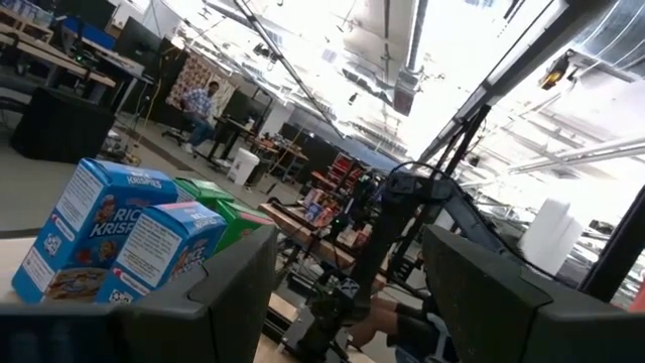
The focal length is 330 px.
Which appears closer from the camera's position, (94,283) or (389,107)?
(94,283)

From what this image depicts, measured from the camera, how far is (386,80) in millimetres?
4761

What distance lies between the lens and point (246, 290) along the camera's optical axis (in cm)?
7.5

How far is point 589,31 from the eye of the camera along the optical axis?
80.57 inches

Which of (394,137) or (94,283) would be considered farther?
(394,137)

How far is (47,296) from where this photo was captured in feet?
0.81

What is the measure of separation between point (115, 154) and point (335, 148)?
2.99 m

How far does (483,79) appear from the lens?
260.8 centimetres

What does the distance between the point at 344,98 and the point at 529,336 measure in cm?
520.9

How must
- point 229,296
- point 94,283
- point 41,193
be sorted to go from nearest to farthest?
1. point 229,296
2. point 94,283
3. point 41,193

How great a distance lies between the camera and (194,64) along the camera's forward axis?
4.85m

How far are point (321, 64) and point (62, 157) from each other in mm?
3447

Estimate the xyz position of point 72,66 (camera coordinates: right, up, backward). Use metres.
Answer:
(-2.131, 0.995, -2.723)

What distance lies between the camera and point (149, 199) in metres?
0.28

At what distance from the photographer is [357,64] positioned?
189.48 inches

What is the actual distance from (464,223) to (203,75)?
5.08 m

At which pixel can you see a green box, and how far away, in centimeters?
[223, 205], 35.1 centimeters

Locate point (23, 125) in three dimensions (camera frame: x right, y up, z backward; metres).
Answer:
(-2.419, 0.470, -2.596)

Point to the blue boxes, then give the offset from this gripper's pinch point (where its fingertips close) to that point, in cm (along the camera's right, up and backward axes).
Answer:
(96, 237), offset (-19.0, -2.3, -14.6)
